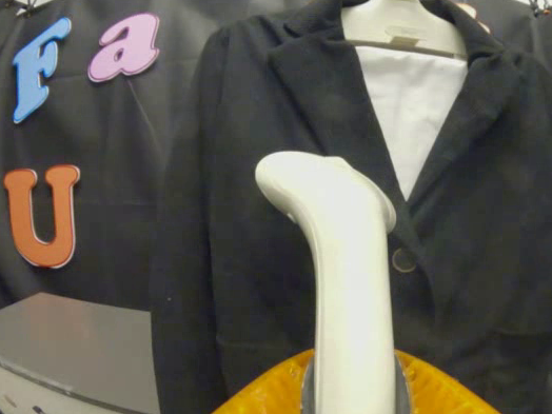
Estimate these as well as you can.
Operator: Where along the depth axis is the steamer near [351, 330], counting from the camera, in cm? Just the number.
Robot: 11
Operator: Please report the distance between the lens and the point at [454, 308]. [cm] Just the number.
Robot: 25
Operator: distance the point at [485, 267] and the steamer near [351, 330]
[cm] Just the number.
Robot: 21
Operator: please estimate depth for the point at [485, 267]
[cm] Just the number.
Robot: 25
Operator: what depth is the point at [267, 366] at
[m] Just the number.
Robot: 0.25
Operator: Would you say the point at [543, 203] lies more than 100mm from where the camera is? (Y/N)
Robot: Y.
